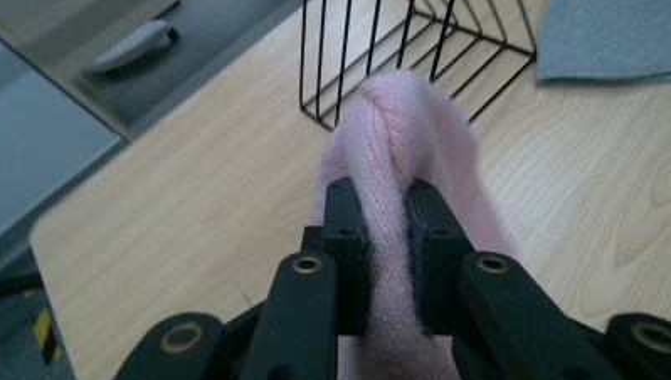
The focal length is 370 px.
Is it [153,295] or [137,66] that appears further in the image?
[137,66]

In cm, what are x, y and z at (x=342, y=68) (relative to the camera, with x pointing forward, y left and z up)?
(36.5, -0.7, 12.3)

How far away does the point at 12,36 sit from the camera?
3.384 feet

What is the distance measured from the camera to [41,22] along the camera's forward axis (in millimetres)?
1057

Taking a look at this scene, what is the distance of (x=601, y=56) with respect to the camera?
12.81 inches

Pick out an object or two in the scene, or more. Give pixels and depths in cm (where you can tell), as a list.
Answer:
- pink beanie (397, 153): 9.8 cm
- rack (406, 42)

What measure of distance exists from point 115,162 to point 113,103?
1.401 m

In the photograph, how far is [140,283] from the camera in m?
0.341

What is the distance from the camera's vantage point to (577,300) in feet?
0.778

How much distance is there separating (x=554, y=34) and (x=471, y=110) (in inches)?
4.67

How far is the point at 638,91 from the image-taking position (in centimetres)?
30.1

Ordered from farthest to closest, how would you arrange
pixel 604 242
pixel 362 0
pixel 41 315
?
pixel 41 315, pixel 362 0, pixel 604 242

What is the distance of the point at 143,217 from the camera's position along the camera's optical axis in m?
0.384

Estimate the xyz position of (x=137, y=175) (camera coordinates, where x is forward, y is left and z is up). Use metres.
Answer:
(0.422, 0.229, 0.017)

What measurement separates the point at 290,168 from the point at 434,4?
0.893 ft

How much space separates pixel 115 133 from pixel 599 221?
147.9 cm

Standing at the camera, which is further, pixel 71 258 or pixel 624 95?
pixel 71 258

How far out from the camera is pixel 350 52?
429 millimetres
